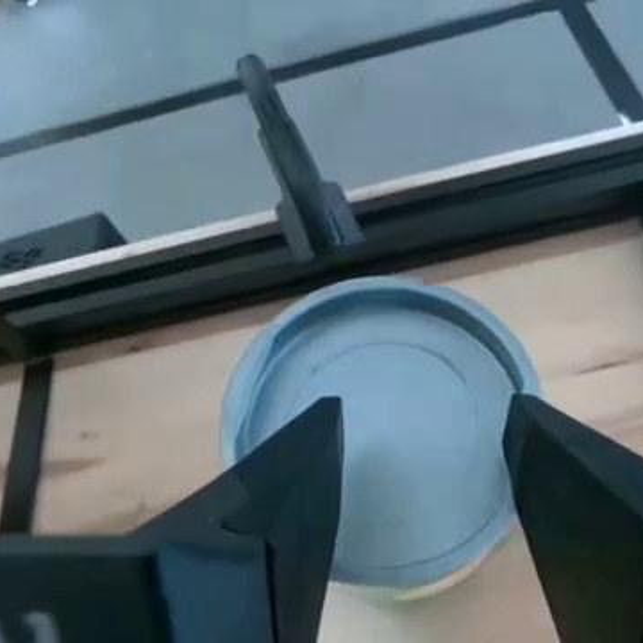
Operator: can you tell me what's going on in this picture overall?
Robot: a pair of dark gripper fingers is reaching toward a round, blue-grey lid-like object on a pale wooden surface. behind it there's a black frame with a bar sticking up, and a plain grey area beyond that.
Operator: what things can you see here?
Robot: i can see a round blue-grey lid-like object, two dark gripper fingers, a black frame, a dark box-like thing and a light wood surface.
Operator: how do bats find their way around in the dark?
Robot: most bats use echolocation, making high-pitched calls and listening for the echoes.
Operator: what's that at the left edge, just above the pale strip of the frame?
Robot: a dark box-like thing with light markings
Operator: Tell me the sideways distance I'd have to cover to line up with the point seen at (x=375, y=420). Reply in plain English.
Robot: From here, 1.0 centimetres to the left.
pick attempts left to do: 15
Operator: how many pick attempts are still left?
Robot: 15 pick attempts
